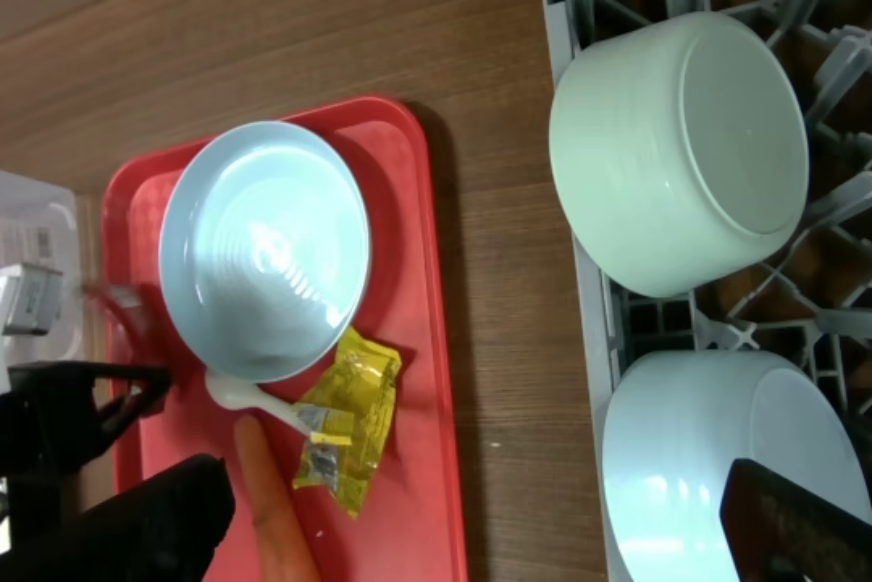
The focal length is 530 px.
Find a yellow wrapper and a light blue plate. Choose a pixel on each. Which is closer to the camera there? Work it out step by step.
Yellow wrapper: at (356, 390), depth ~ 34.1 cm
Light blue plate: at (267, 251), depth ~ 38.7 cm
Comparison: 34.1 < 38.7
Answer: yellow wrapper
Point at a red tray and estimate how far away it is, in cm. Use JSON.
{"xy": [399, 544], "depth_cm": 34.7}
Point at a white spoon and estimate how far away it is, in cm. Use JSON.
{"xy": [238, 395], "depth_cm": 38.4}
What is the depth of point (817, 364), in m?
0.261
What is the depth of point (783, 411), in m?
0.190
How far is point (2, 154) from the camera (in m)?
0.499
